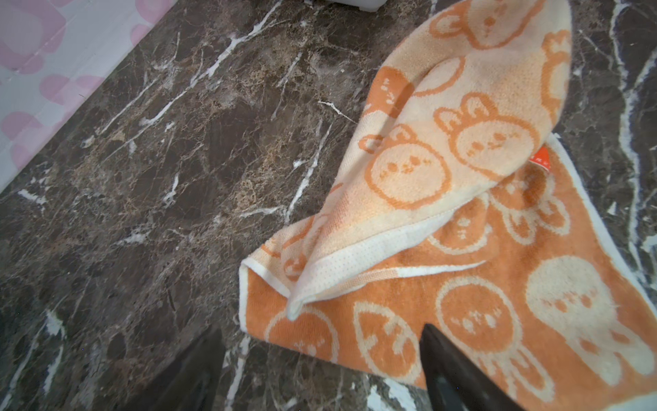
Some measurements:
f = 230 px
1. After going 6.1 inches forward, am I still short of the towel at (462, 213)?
Nope.
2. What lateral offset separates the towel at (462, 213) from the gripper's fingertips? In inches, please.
Right by 3.6 inches.
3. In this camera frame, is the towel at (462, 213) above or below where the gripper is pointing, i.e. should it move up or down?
Up.
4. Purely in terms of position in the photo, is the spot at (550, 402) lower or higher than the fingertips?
Lower.
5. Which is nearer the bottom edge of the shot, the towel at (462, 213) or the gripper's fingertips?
The gripper's fingertips.
